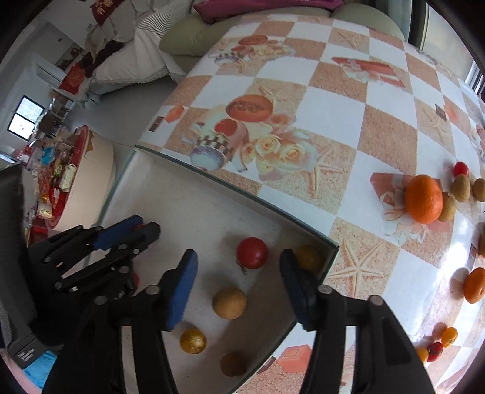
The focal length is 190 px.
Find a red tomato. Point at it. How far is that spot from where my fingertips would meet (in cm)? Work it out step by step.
Where the fingertips would meet: pixel (239, 258), depth ≈ 12.9 cm
Red tomato: pixel (251, 249), depth ≈ 12.3 cm
Ahead = object depth - fingertip depth = 12.3 - 12.9 = -0.6 cm
Right of the fingertips ≈ 0.8 cm
Down from the fingertips ≈ -0.8 cm
Distance = √(ahead² + right² + down²) = √((-0.6)² + 0.8² + (-0.8)²) = 1.3 cm
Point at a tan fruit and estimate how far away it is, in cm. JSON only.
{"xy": [229, 302], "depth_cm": 11.4}
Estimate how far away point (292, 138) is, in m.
0.154
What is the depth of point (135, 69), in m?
0.880
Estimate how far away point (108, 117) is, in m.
1.435
